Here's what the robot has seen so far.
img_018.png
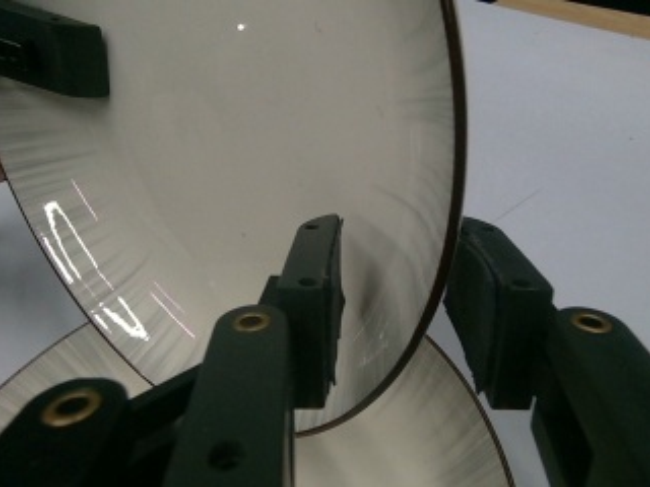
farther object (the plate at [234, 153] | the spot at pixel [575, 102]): spot at pixel [575, 102]
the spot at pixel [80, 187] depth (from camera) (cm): 18
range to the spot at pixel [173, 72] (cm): 16
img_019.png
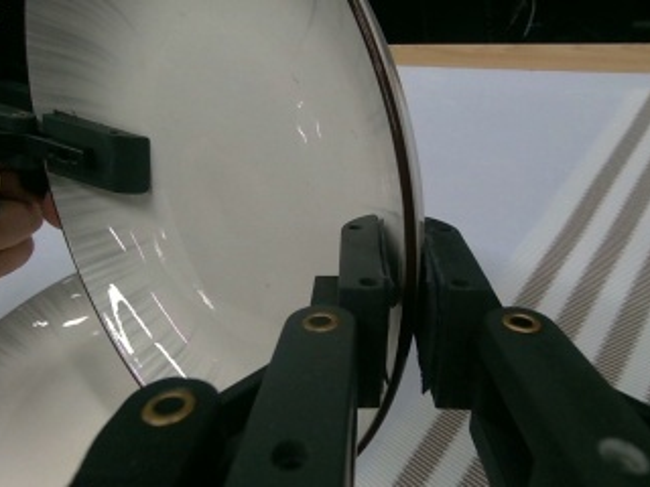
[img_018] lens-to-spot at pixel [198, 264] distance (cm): 18
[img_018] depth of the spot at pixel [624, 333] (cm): 6
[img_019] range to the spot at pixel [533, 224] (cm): 26
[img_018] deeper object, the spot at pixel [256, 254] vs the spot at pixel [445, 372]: spot at pixel [256, 254]
